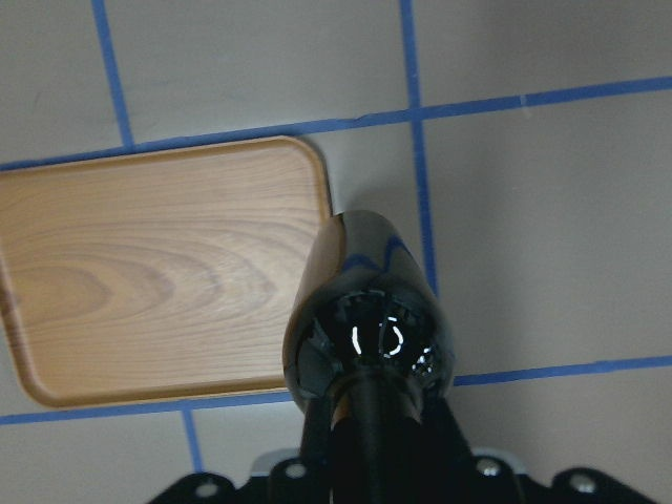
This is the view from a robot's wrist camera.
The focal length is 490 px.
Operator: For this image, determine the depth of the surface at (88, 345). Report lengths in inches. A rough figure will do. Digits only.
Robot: 18
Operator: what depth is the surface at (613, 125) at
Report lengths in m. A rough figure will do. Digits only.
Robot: 0.39
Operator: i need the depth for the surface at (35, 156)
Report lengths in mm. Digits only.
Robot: 408
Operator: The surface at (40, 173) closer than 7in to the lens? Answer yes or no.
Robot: no
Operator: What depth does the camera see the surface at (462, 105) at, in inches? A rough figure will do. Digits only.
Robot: 15
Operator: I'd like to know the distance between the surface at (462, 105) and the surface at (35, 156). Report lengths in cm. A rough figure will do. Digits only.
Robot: 36
